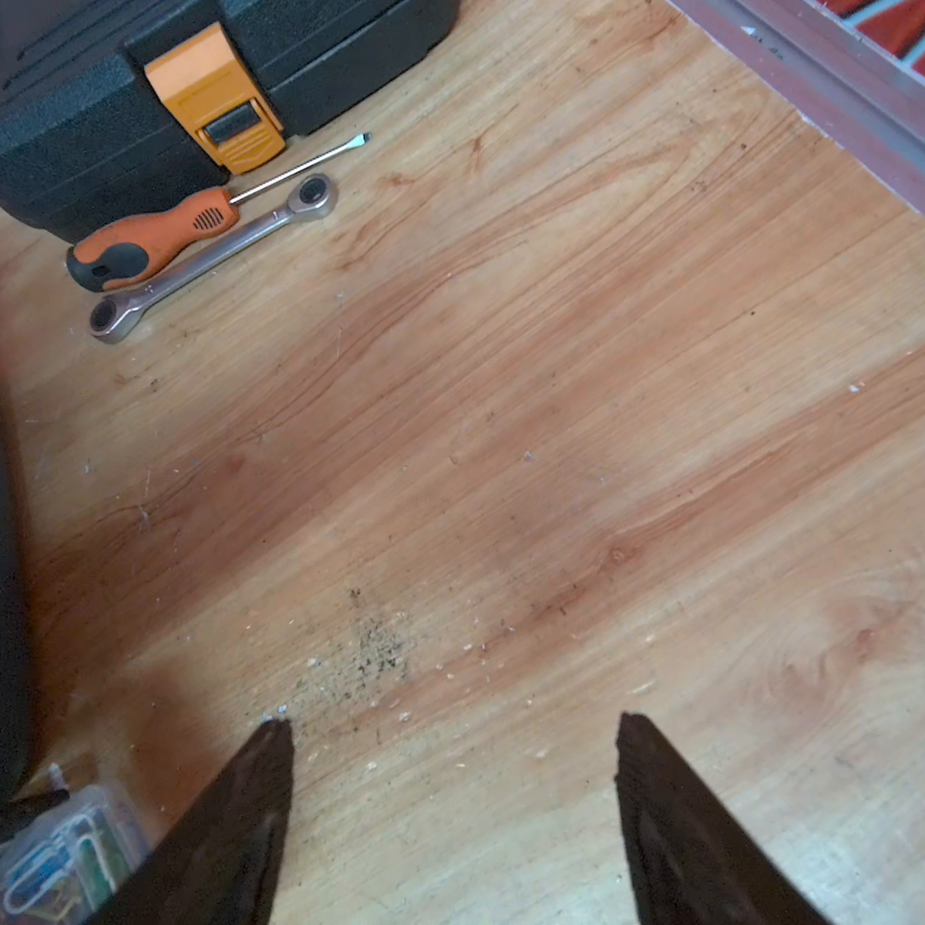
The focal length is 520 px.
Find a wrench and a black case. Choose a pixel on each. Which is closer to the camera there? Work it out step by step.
Wrench: pixel (120, 310), depth ≈ 25.5 cm
Black case: pixel (58, 126), depth ≈ 21.8 cm
Comparison: 21.8 < 25.5
Closer to the camera: black case
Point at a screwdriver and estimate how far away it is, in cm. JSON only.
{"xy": [130, 248], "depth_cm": 24.7}
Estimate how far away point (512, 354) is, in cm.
20.5
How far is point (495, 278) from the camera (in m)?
0.22
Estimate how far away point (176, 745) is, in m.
0.20
